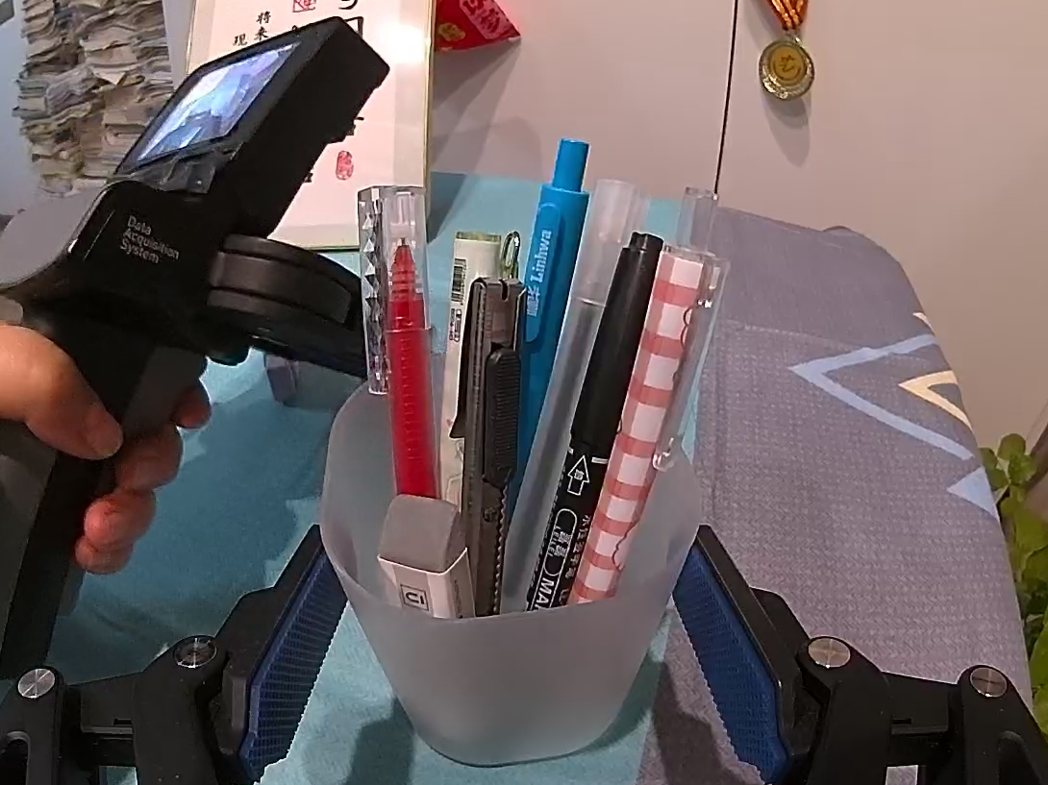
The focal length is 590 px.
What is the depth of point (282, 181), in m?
0.138
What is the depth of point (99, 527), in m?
0.119
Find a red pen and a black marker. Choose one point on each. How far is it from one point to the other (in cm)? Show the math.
Red pen: at (411, 405), depth: about 12.1 cm
Black marker: at (603, 393), depth: about 11.8 cm
Difference across the image: about 3.9 cm
Depth difference = 12.1 - 11.8 = 0.3 cm
Straight-line distance = sqrt(difference across the image^2 + depth difference^2) = sqrt(3.9^2 + 0.3^2) = 3.9 cm
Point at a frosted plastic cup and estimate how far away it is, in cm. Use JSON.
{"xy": [507, 688], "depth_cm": 10.3}
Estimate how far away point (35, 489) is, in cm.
10.5
